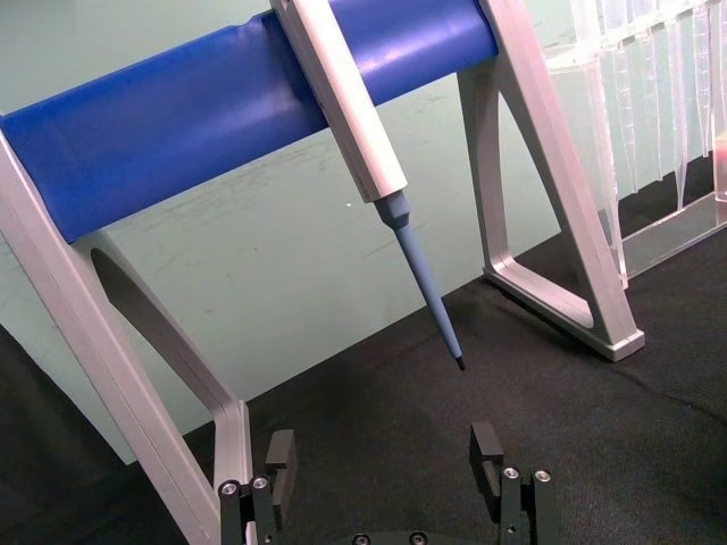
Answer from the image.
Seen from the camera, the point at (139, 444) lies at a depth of 244 mm.
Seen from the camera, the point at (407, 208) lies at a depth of 244 mm.
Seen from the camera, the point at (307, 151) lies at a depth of 659 mm.
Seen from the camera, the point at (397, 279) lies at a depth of 778 mm.
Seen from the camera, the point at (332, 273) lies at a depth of 732 mm.
